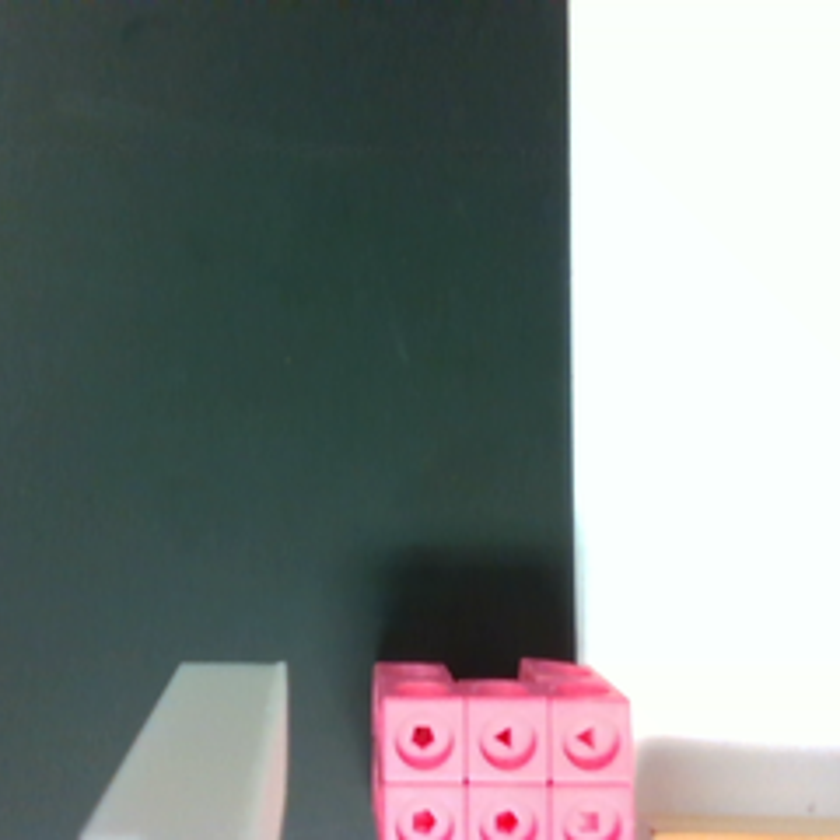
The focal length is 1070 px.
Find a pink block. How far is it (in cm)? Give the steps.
Location: (505, 708)
Edges: (504, 680), (504, 782)
Span in pixels = 782 − 680 = 102 px
Actual span ≈ 2.4 cm
Depth = focal length × actual span ÷ span in pixels = 1070 × 2.4 ÷ 102 = 25.2 cm
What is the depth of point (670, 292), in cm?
29.8
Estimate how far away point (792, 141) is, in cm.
30.0
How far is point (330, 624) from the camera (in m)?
0.294
